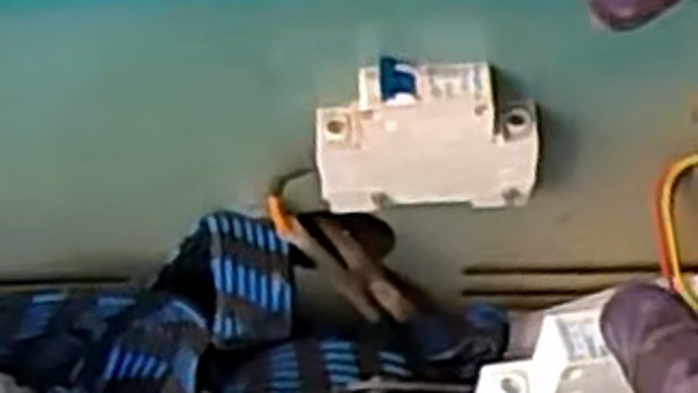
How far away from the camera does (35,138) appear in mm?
539

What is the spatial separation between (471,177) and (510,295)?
0.375 ft

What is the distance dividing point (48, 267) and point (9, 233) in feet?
0.094

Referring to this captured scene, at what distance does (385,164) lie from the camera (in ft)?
1.675

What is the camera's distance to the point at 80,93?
51.4 cm

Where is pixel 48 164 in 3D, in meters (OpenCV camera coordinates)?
(-0.114, -0.012, 0.554)

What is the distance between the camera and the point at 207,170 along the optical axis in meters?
0.554

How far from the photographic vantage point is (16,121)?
0.530m

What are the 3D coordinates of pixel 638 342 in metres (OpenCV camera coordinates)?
(0.079, 0.040, 0.393)

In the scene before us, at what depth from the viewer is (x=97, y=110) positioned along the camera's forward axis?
0.525 metres

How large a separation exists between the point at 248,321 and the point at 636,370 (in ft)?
0.628

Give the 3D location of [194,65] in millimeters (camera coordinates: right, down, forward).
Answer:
(-53, -45, 499)

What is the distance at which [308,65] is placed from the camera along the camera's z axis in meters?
0.496

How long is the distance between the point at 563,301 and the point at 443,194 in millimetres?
116

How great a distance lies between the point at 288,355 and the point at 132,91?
0.410 feet

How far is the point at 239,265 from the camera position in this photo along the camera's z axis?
0.539 m

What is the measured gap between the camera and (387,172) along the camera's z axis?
0.516 metres

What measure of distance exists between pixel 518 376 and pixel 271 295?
0.441ft
